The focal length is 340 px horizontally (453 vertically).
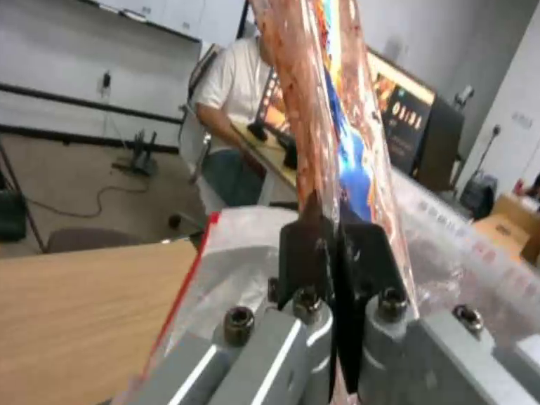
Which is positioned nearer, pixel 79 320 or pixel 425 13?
pixel 79 320

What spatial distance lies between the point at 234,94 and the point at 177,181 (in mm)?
1303

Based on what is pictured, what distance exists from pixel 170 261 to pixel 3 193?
5.282 feet

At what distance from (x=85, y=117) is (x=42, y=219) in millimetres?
896

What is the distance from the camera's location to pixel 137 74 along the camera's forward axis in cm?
278.5

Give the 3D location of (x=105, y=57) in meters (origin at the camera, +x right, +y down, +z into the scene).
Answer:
(-1.195, -0.795, 2.597)

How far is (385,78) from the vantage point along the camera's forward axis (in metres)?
1.258

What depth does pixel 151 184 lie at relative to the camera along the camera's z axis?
2.727 metres

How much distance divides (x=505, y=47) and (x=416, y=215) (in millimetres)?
5858

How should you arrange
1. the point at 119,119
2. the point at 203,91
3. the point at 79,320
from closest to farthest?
the point at 79,320
the point at 203,91
the point at 119,119

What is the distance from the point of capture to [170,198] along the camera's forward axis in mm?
2671

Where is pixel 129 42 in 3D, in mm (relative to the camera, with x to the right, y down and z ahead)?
(-1046, -898, 2655)

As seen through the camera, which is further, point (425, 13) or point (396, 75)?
point (425, 13)

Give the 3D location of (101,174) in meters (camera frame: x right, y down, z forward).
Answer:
(-1.205, -0.150, 2.537)

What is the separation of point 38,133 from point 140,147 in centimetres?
67.8

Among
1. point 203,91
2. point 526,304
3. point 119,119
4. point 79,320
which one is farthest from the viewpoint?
point 119,119

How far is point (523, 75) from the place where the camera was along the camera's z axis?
175.28 inches

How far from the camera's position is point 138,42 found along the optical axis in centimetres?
269.6

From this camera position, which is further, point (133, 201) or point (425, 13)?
point (425, 13)

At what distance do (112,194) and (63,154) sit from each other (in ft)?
1.493

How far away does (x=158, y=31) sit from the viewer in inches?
108.14

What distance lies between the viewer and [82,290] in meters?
0.555

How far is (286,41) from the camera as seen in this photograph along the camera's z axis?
0.141m
